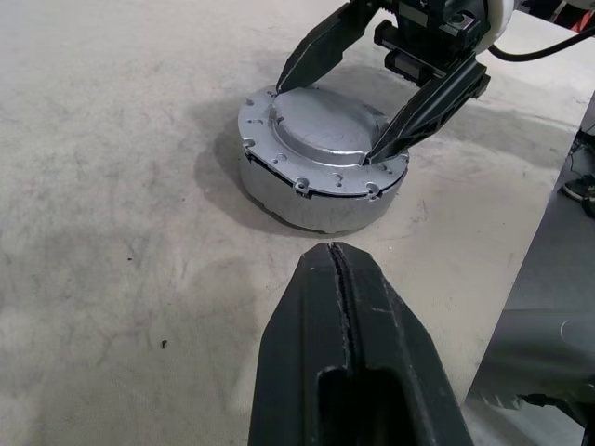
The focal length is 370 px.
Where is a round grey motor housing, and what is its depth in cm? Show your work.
Location: (309, 137)
Opposite edges: (240, 131), (397, 188)
Size in pixels = sqrt((397 - 240)^2 + (188 - 131)^2) = 167 px
Actual size: about 8.3 cm
Depth = focal length * actual size / size in pixels = 370 * 8.3 / 167 = 18.4 cm
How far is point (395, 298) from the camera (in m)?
0.072
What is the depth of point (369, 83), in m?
0.314
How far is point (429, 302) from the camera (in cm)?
17.8
